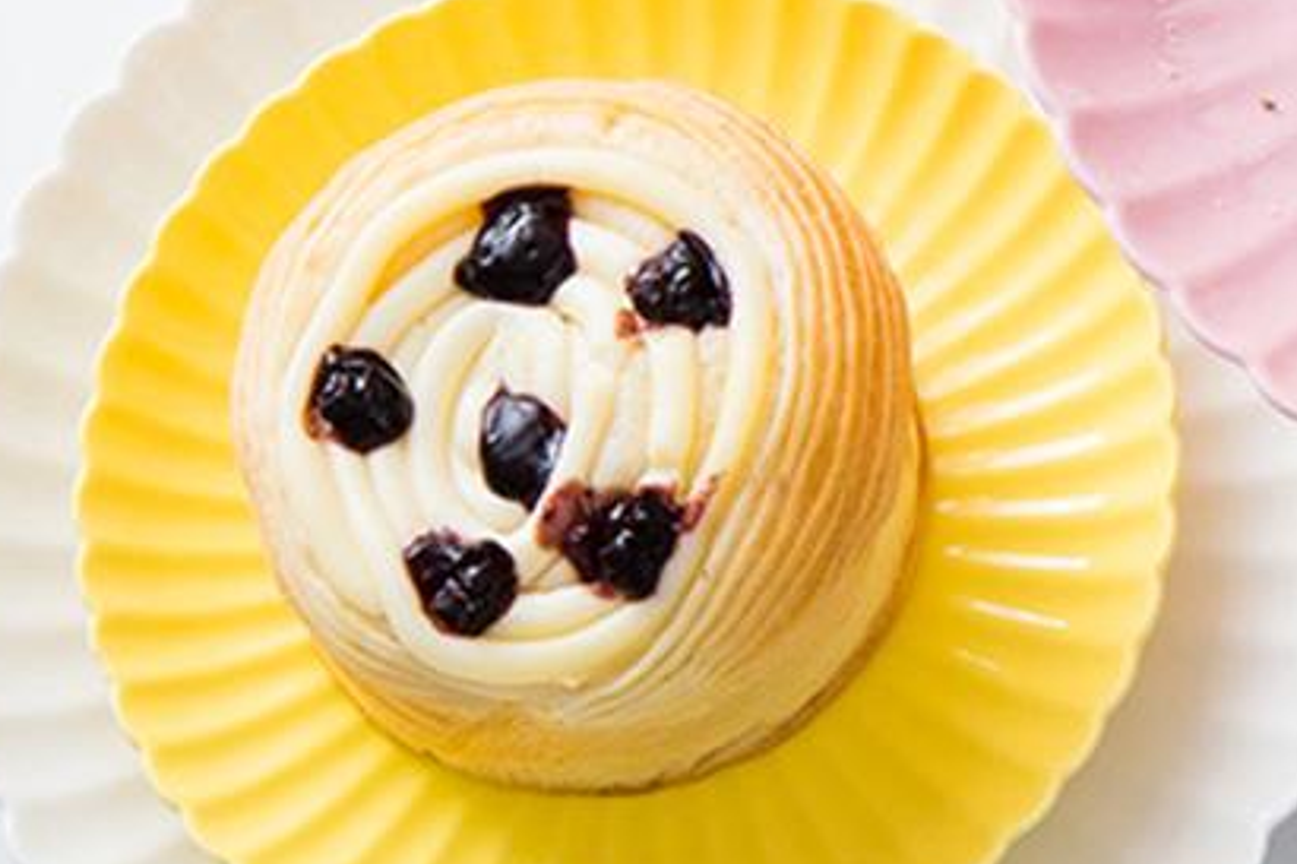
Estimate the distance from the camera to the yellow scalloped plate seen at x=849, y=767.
97.0 cm

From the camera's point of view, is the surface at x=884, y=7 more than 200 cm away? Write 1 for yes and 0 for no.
0

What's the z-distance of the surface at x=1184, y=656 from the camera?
98.6 cm

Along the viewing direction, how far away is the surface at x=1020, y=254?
100.2 cm

